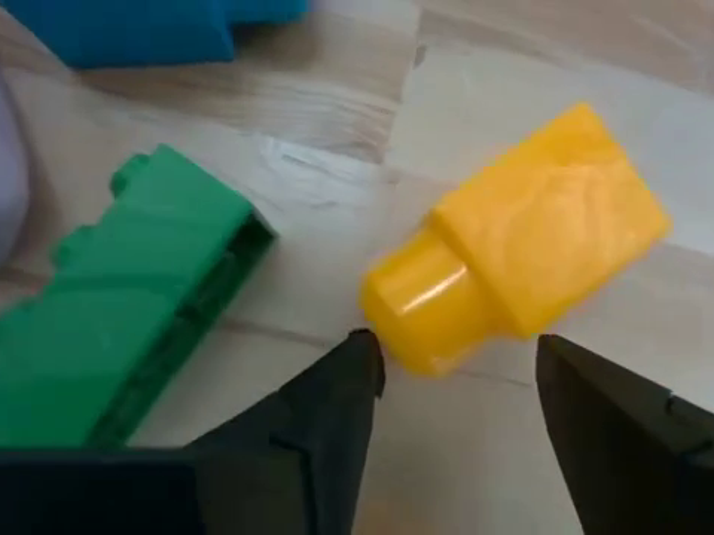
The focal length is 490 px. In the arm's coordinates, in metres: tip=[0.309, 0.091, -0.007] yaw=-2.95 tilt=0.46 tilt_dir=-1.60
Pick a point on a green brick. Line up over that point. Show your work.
Green brick: pixel (100, 327)
Going straight down, the gripper lands at: (458, 351)
Offset right in the image ≈ -0.065 m
Offset up in the image ≈ 0.006 m
Image right, in the arm's axes = (cos(yaw), sin(yaw)) = (cos(-2.95), sin(-2.95)) = (-0.982, -0.190)
Image up, in the arm's axes = (-sin(yaw), cos(yaw)) = (0.190, -0.982)
Move = offset right * image right + offset up * image up = -0.065 * (-0.982, -0.190) + 0.006 * (0.190, -0.982) = (0.065, 0.006) m
Goal = tip + move = (0.309, 0.091) + (0.065, 0.006) = (0.374, 0.097) m
Distance to move = sqrt(0.065^2 + 0.006^2) = 0.065 m
Already lined up (within 0.02 m)? 0.065 >= 0.02, so no
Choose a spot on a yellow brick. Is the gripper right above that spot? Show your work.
Yellow brick: pixel (516, 260)
Going straight down, the gripper lands at: (458, 351)
Offset right in the image ≈ 0.007 m
Offset up in the image ≈ 0.019 m
Image right, in the arm's axes = (cos(yaw), sin(yaw)) = (cos(-2.95), sin(-2.95)) = (-0.982, -0.190)
Image up, in the arm's axes = (-sin(yaw), cos(yaw)) = (0.190, -0.982)
Move = offset right * image right + offset up * image up = 0.007 * (-0.982, -0.190) + 0.019 * (0.190, -0.982) = (-0.003, -0.020) m
Goal = tip + move = (0.309, 0.091) + (-0.003, -0.020) = (0.306, 0.071) m
Distance to move = sqrt((-0.003)^2 + (-0.020)^2) = 0.02022 m
Lined up (within 0.02 m)? 0.02022 >= 0.02, so no
